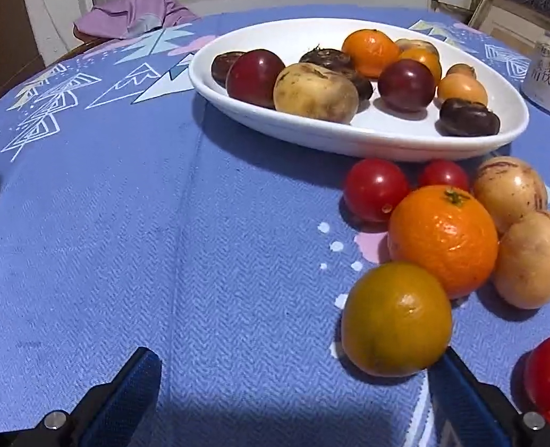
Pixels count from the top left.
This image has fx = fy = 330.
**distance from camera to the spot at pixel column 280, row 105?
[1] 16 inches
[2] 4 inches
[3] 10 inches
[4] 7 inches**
[4]

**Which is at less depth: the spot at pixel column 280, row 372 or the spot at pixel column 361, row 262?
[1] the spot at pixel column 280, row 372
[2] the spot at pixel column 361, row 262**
[1]

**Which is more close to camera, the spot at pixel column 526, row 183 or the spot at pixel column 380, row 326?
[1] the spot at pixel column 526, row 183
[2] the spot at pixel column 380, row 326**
[2]

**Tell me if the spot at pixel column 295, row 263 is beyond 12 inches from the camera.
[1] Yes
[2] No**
[2]

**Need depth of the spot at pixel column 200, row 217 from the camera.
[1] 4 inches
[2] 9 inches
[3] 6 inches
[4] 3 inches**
[3]

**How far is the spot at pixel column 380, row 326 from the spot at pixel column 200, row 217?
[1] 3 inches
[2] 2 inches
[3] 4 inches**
[3]

